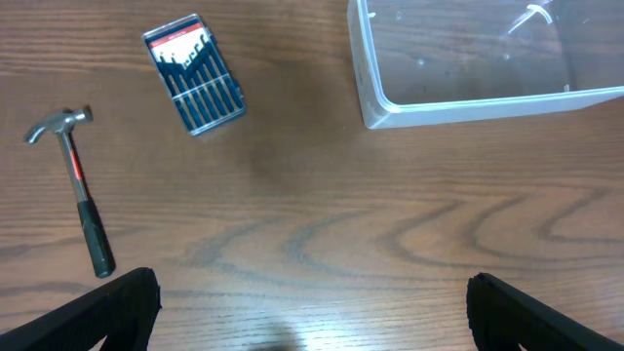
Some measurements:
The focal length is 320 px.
Nudging the dark rounded handle sideways with fingers on its left side in the camera's view: away from the gripper or toward the gripper?
(a) toward the gripper (b) away from the gripper
-> a
Moving the blue drill-bit case at (202,86) the least distance sideways to touch a side border, which border, left or right, would it touch?
(a) left (b) right
-> a
